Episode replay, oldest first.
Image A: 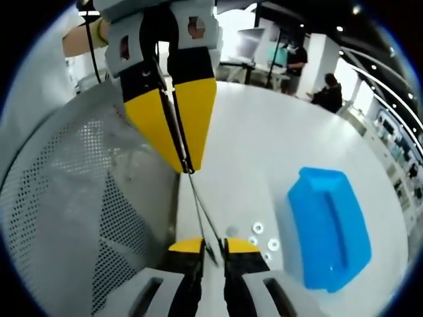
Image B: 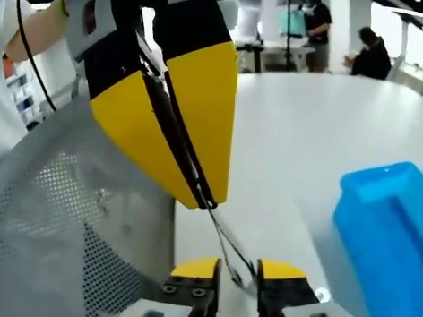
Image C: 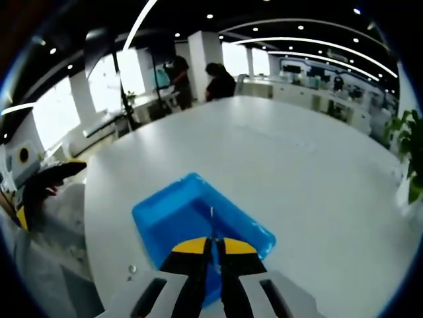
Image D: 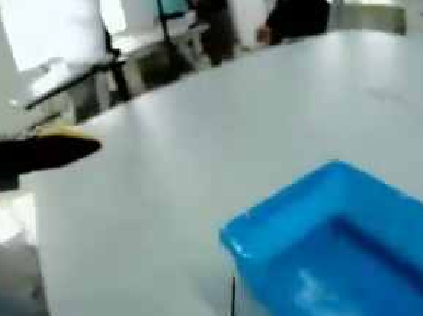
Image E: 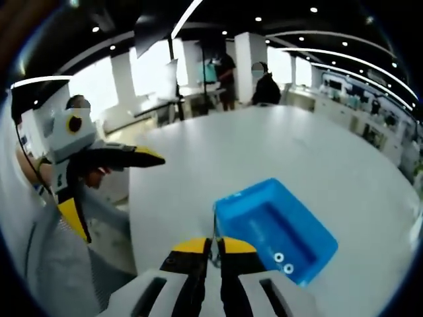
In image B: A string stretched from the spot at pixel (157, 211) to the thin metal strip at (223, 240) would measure 8.0 centimetres.
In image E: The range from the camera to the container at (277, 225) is 21.0 centimetres.
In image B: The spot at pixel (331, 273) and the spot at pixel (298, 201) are 8.9 centimetres apart.
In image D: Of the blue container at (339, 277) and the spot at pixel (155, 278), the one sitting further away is the spot at pixel (155, 278).
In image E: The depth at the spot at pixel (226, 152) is 40.8 centimetres.
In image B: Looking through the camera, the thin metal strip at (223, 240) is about 16.8 centimetres away.
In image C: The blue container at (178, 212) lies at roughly 23.3 centimetres from the camera.
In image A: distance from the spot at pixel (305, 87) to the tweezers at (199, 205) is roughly 385.5 centimetres
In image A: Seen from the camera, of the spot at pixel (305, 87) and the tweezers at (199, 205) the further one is the spot at pixel (305, 87).
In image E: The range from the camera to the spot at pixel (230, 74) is 188.5 centimetres.
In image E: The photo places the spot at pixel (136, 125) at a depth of 312.9 centimetres.
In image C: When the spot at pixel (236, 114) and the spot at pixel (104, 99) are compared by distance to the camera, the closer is the spot at pixel (236, 114).
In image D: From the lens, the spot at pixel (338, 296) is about 18.9 centimetres away.
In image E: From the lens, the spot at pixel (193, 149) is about 43.9 centimetres away.
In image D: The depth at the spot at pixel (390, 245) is 20.5 centimetres.
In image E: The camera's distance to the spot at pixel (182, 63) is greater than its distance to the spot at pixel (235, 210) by 262.1 centimetres.
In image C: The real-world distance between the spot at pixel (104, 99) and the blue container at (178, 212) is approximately 386.6 centimetres.
